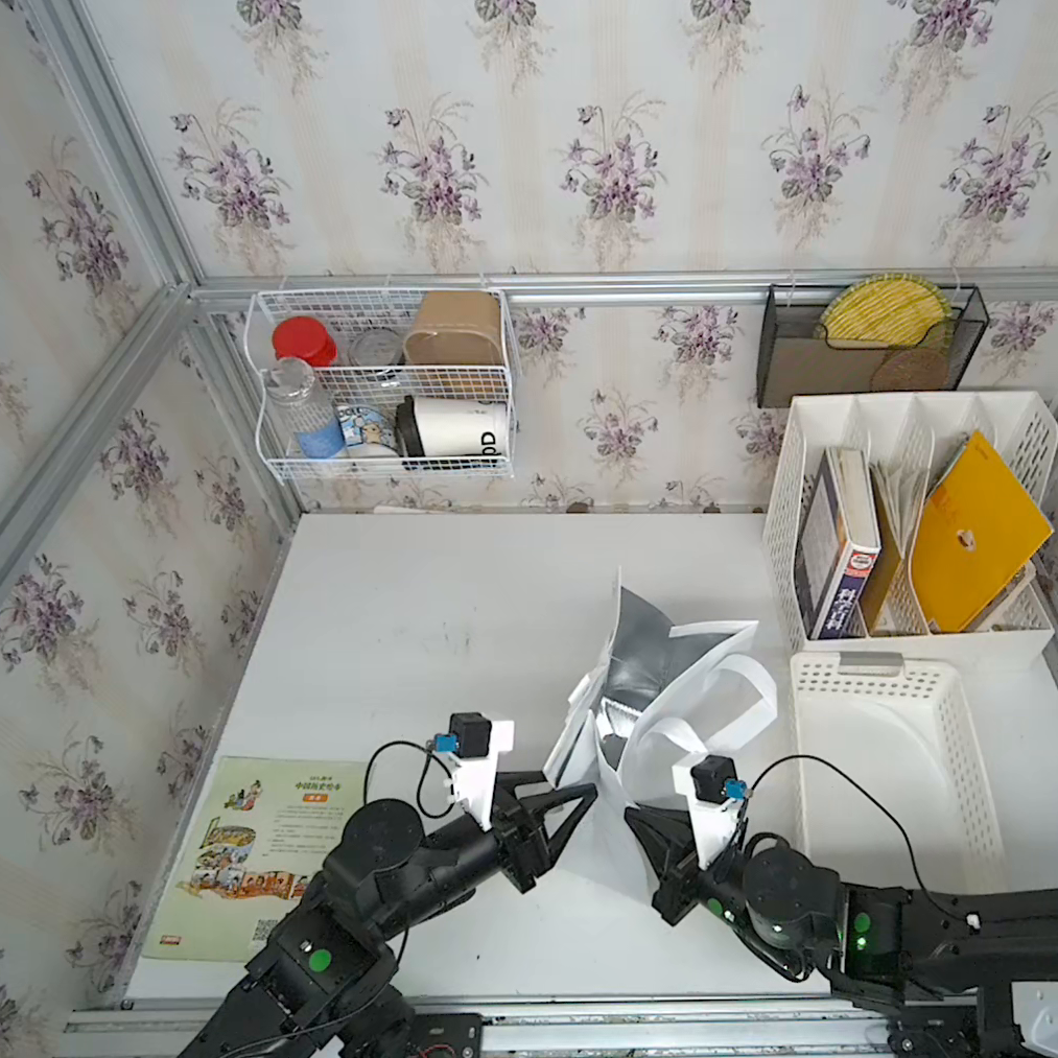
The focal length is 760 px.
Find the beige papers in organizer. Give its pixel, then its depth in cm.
(902, 491), 93.0 cm
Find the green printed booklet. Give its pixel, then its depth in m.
(262, 829), 0.896 m
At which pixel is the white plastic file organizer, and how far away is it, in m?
(901, 525), 0.894 m
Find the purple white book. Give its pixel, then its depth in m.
(833, 564), 0.890 m
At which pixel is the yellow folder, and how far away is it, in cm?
(979, 529), 98.8 cm
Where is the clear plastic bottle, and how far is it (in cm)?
(303, 419), 92.8 cm
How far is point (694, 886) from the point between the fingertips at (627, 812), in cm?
10.4
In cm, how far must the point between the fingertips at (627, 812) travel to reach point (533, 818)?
13.2
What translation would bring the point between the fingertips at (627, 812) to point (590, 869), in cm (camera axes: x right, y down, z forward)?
-4.1, 9.7, 11.2
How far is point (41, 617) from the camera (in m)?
0.749
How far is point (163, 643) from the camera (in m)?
0.945
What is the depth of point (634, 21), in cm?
78.3
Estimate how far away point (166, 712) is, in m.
0.944
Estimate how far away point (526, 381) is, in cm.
110.8
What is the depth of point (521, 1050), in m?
0.763
